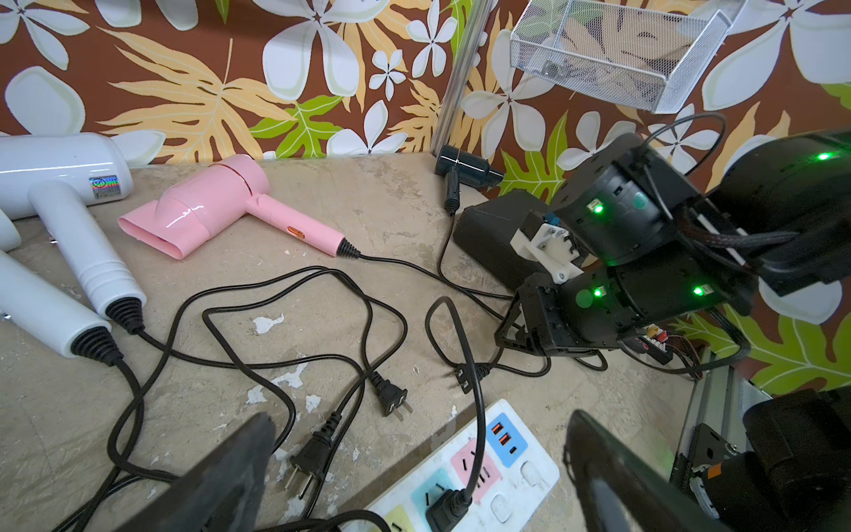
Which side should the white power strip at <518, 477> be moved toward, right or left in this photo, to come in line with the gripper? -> left
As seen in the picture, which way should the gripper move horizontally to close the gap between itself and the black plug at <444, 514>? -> right
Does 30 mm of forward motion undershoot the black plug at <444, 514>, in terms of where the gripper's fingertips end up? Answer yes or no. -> yes
